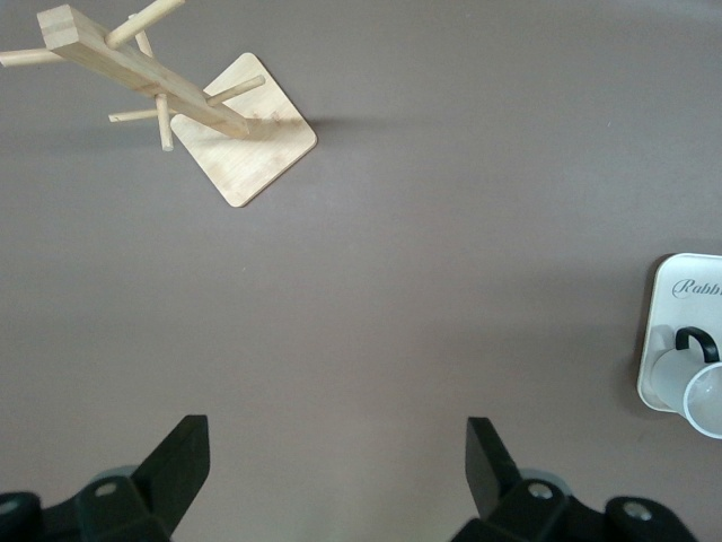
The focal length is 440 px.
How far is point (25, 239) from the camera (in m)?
0.684
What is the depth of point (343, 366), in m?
0.654
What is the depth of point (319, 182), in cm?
62.7
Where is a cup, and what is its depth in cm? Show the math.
Position in the image: (685, 377)
Opposite edges: (686, 328), (686, 418)
Size in the image = 418 - 328 = 90 px
Physical size: about 11.4 cm
Depth = focal length * physical size / size in the image = 440 * 11.4 / 90 = 55.7 cm
